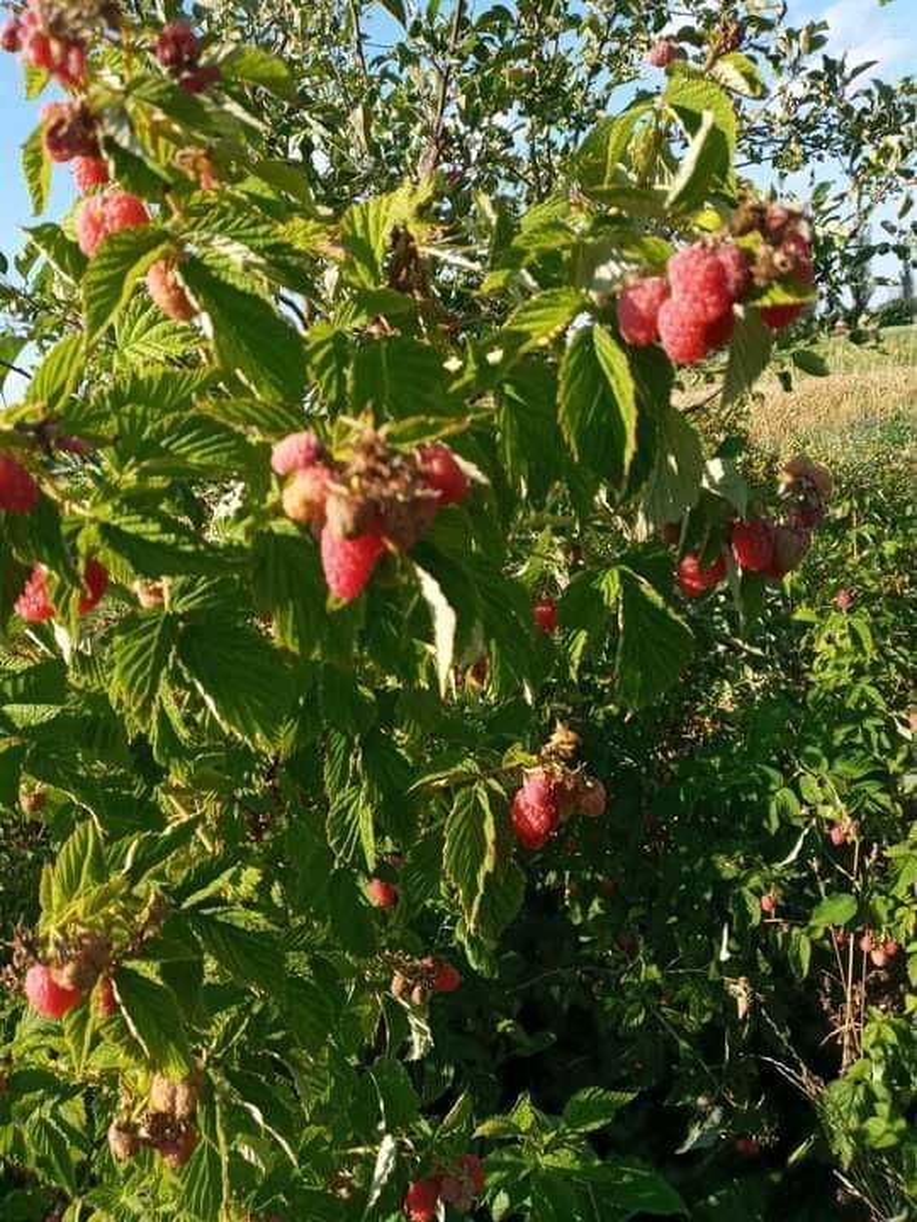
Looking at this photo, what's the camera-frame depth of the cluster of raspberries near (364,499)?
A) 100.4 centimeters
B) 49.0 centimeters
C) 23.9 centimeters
B
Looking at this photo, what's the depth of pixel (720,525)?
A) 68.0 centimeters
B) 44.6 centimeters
A
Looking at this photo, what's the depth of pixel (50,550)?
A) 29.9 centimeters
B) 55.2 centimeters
B
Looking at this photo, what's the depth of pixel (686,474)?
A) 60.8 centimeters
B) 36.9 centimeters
A
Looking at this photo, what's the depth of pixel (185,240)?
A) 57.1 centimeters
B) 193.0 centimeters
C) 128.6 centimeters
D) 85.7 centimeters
A
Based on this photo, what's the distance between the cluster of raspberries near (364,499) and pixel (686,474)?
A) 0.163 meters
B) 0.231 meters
A
